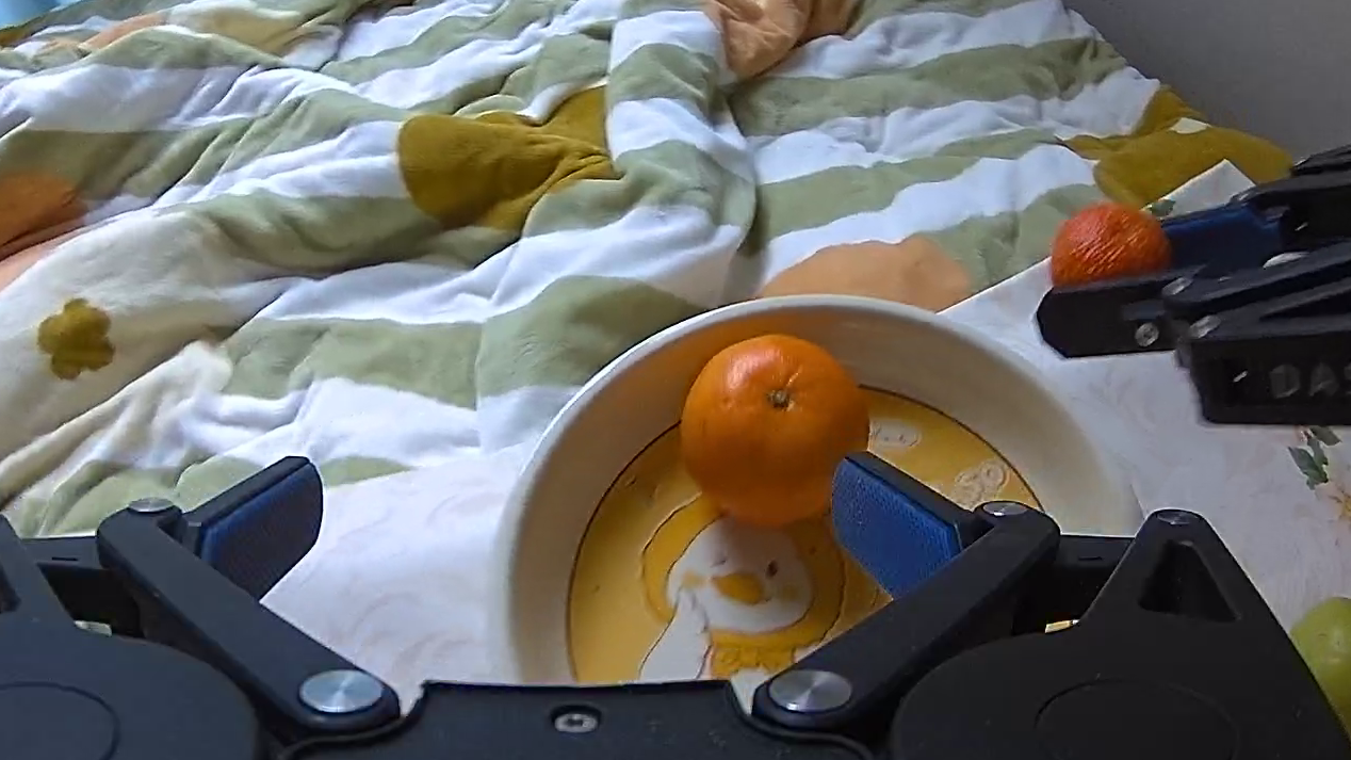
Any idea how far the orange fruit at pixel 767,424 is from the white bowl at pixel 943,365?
78 mm
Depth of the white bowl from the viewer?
246 mm
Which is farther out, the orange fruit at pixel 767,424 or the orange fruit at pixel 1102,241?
the orange fruit at pixel 767,424
